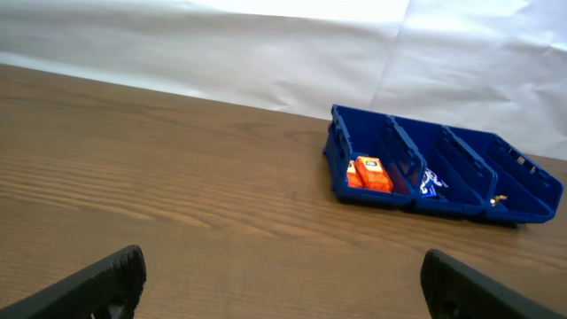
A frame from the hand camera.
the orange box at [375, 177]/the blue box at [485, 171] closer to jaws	orange box
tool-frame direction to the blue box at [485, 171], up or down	down
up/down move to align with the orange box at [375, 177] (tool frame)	down: 12.7 cm
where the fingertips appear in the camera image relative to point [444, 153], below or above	below
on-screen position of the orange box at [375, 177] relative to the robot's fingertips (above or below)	above
